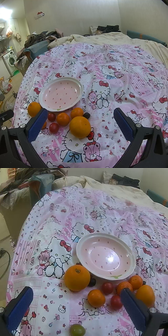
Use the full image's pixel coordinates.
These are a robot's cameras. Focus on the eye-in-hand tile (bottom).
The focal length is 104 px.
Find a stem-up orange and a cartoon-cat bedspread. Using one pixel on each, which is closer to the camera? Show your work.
Stem-up orange: at (77, 277), depth ≈ 22.1 cm
Cartoon-cat bedspread: at (109, 211), depth ≈ 55.3 cm
Depths: 22.1 < 55.3
Closer: stem-up orange
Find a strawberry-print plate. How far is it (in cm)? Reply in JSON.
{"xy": [129, 257], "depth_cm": 32.2}
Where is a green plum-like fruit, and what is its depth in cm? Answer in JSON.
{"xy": [77, 331], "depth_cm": 15.8}
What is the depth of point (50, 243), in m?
0.312
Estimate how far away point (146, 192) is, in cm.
110.2
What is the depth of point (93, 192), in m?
0.661
